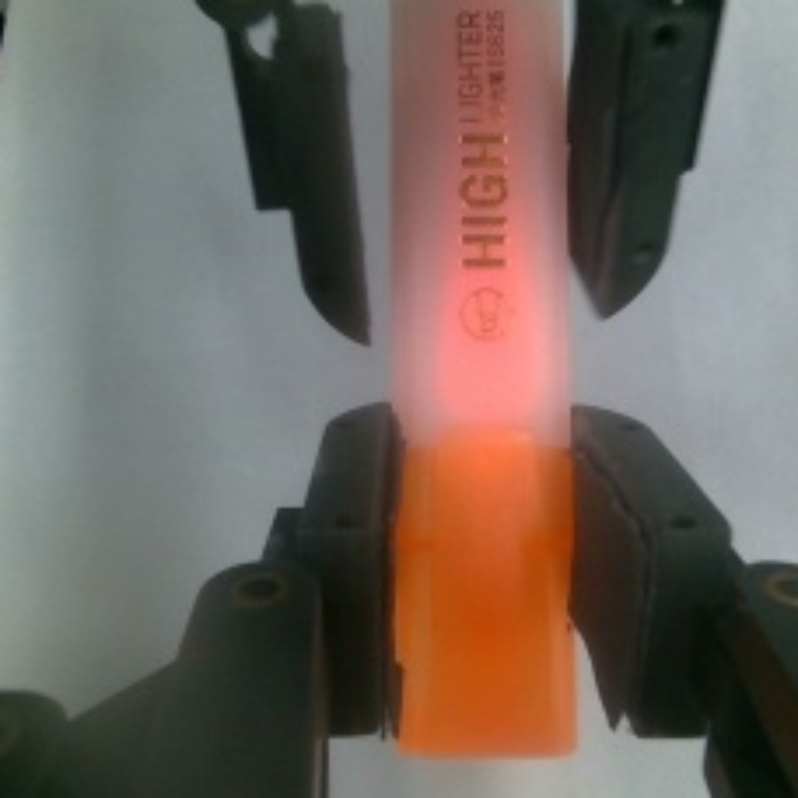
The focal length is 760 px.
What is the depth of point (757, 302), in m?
0.168
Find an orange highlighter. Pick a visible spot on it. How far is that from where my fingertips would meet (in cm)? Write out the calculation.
Where the fingertips would meet: pixel (472, 463), depth ~ 11.2 cm
Orange highlighter: pixel (481, 540), depth ~ 8.1 cm
Ahead = object depth - fingertip depth = 8.1 - 11.2 = -3.1 cm
Right of the fingertips ~ -0.1 cm
Down from the fingertips ~ 0.6 cm
Total distance = sqrt(ahead**2 + right**2 + down**2) = sqrt((-3.1)**2 + (-0.1)**2 + 0.6**2) = 3.2 cm
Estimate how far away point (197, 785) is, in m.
0.046
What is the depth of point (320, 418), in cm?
16.0
